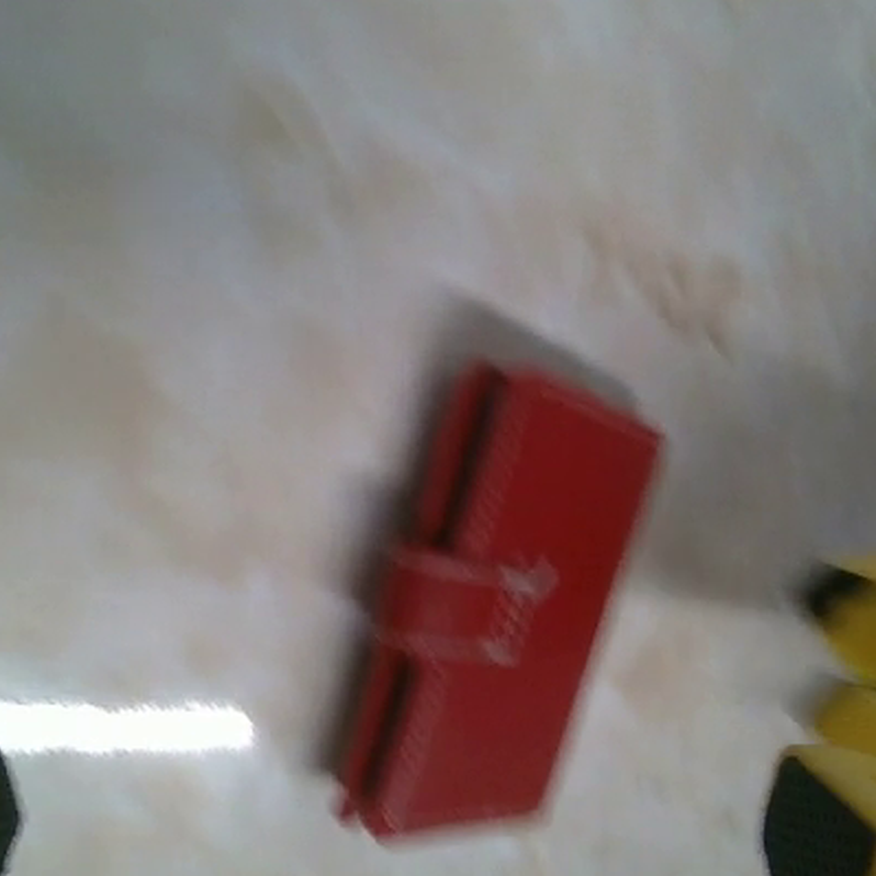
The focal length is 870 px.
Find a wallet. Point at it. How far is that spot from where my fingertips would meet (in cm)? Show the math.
Where the fingertips would meet: at (385, 781), depth: about 9.4 cm
Wallet: at (503, 604), depth: about 18.7 cm
Ahead = object depth - fingertip depth = 18.7 - 9.4 = 9.3 cm
Right of the fingertips: about 2.6 cm
Down from the fingertips: about -0.4 cm
Total distance = sqrt(ahead^2 + right^2 + down^2) = sqrt(9.3^2 + 2.6^2 + (-0.4)^2) = 9.7 cm
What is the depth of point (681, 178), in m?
0.23
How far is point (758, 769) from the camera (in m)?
0.34
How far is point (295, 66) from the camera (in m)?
0.15
